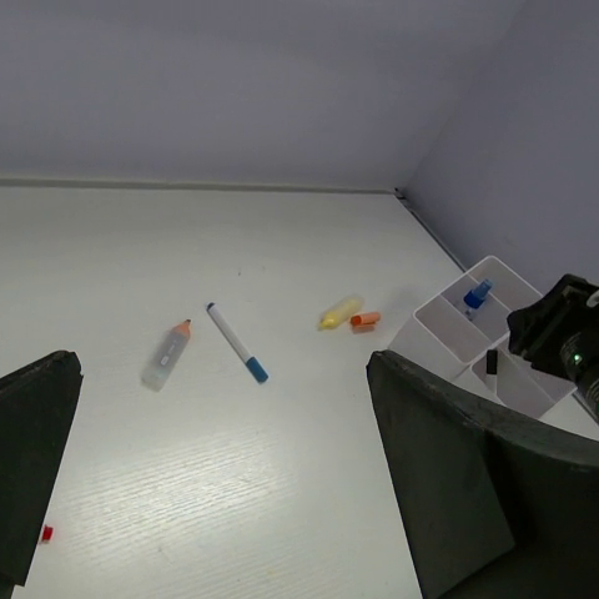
how far is the blue-and-white pen at <247, 358> away from the gripper tips
Round it. -> Roughly 0.43 m.
